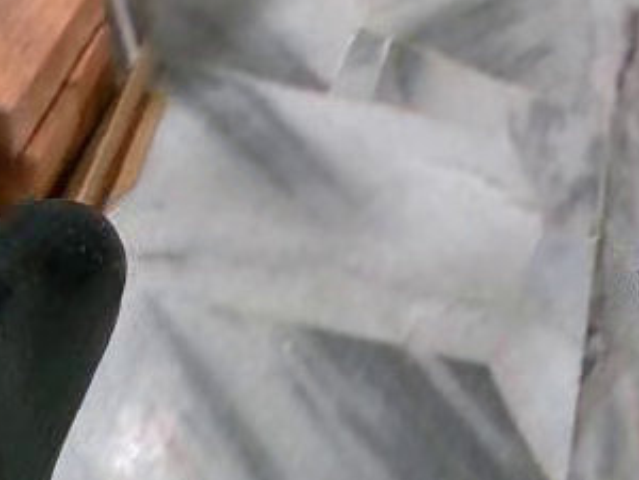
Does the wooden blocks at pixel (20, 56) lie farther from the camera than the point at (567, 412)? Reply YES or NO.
NO
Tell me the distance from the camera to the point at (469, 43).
Approximately 113.4 centimeters
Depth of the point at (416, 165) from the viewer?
Approximately 100.8 centimeters
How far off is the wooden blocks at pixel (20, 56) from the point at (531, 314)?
Approximately 57.4 centimeters
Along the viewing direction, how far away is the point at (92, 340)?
Approximately 9.8 centimeters
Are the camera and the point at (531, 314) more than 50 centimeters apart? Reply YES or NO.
YES
